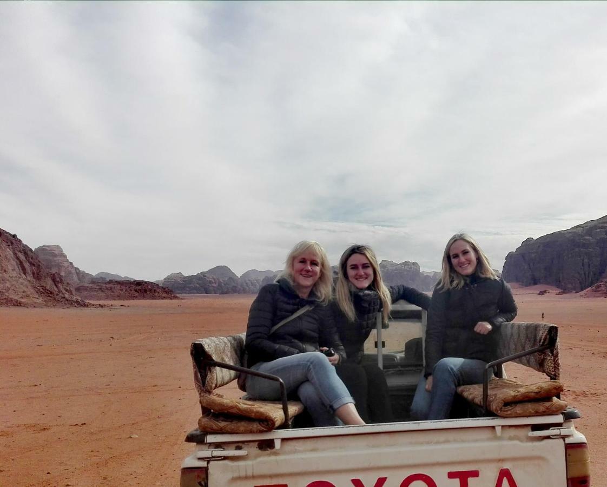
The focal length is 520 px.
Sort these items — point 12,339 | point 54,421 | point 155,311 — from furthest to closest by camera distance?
point 155,311, point 12,339, point 54,421

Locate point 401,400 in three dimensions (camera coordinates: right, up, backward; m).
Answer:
(0.79, -1.27, -4.16)

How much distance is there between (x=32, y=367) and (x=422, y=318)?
10721 mm

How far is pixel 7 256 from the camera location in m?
44.9

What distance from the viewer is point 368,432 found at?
2490mm

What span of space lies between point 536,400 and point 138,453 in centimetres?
445

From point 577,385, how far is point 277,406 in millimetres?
7537

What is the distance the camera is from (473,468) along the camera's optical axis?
2508 mm

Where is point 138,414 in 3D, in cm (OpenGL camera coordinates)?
(-235, -243, -732)

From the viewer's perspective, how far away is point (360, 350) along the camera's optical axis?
12.8ft

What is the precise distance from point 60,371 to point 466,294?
10.2m

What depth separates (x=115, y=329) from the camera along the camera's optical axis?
2180 cm

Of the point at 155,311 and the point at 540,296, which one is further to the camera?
the point at 540,296

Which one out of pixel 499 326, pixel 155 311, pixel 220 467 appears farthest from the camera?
pixel 155 311

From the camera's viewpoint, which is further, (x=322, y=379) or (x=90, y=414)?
(x=90, y=414)

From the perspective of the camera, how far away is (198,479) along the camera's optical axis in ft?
7.97

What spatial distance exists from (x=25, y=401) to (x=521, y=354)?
822 centimetres

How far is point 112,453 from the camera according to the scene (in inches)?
222

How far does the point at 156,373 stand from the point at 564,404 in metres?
9.49

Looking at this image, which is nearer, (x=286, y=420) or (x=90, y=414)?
(x=286, y=420)

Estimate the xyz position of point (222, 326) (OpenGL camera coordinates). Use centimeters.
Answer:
(-372, -379, -2353)

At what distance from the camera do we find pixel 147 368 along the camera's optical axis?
448 inches

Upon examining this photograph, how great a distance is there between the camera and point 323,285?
3.83 meters
